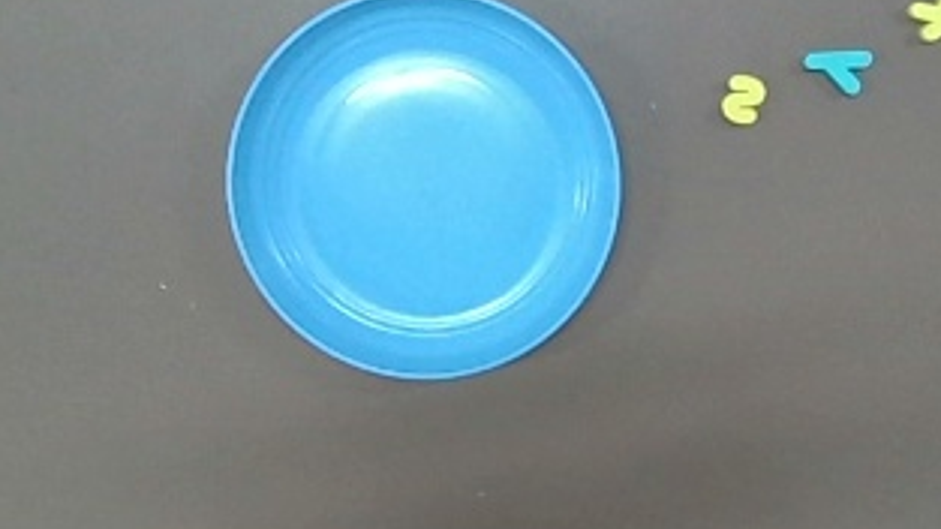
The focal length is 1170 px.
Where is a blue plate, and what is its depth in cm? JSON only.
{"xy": [422, 160], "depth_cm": 60.0}
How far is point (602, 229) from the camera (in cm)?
59.5
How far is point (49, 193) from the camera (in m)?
0.607
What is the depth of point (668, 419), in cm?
63.0
